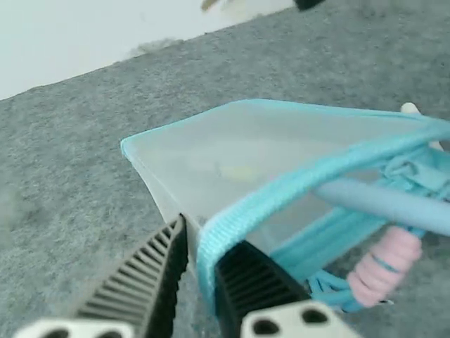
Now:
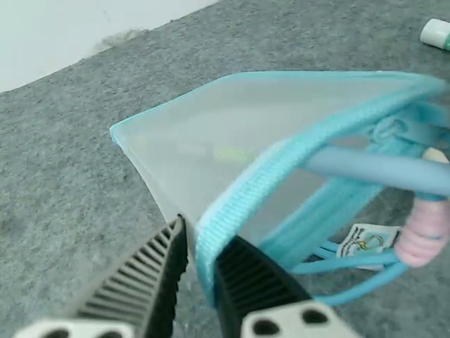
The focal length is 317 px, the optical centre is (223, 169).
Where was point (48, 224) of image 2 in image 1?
[73, 219]
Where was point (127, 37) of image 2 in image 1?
[162, 45]
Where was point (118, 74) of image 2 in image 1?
[150, 80]
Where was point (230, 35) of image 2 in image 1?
[262, 53]
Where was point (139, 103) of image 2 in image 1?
[169, 111]
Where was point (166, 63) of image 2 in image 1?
[197, 74]
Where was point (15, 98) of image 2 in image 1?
[49, 93]
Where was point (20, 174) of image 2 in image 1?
[49, 167]
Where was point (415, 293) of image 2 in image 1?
[431, 327]
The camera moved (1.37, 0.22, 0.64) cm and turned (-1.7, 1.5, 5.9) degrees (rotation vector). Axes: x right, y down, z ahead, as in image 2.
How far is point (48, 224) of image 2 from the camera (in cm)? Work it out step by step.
Match in image 1: (73, 219)
Lens distortion: small
With the camera's turn undone = (73, 219) rotated by (1.7, -1.5, -5.9) degrees = (69, 226)
Parallax in x = 69 − 48 = 21 px
Pixels from centre = 69 − 223 = -154 px
Depth = (focal length × move right − pixels from centre × move ahead) / parallax = (317 × 1.37 − (-154) × 0.64) / 21 = (434.29 − (-98.56)) / 21 = 532.85 / 21 = 25.4 cm
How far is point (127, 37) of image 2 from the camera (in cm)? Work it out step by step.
Match in image 1: (162, 45)
Lens distortion: small
With the camera's turn undone = (162, 45) rotated by (1.7, -1.5, -5.9) degrees = (139, 41)
Parallax in x = 139 − 127 = 12 px
Pixels from centre = 139 − 223 = -84 px
Depth = (focal length × move right − pixels from centre × move ahead) / parallax = (317 × 1.37 − (-84) × 0.64) / 12 = (434.29 − (-53.76)) / 12 = 488.05 / 12 = 40.7 cm
